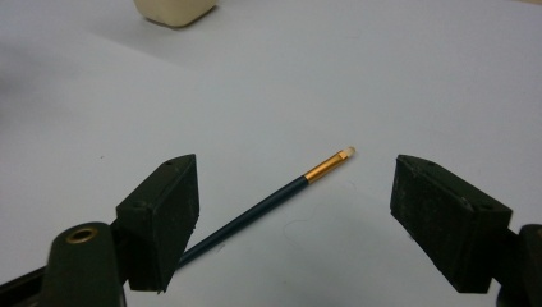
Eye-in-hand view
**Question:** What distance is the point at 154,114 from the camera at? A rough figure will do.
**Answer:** Estimated at 237 millimetres.

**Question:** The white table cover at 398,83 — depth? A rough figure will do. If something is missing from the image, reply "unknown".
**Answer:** The white table cover at 398,83 sits about 240 millimetres away.

